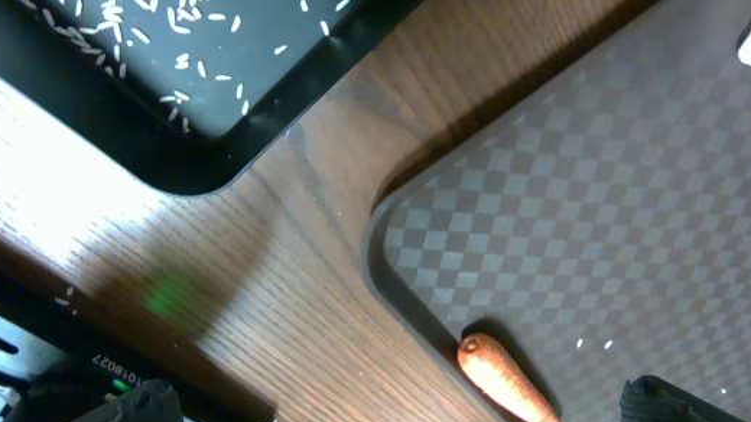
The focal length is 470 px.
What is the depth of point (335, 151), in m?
0.228
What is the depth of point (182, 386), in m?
0.280
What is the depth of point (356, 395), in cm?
31.6
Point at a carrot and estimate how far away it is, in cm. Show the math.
Pixel: (491, 369)
Endpoints: (495, 400), (524, 376)
Size in the image = sqrt((524 - 495)^2 + (400 - 376)^2) = 38 px
Actual size: about 2.4 cm
Depth = focal length * actual size / size in the image = 470 * 2.4 / 38 = 29.7 cm
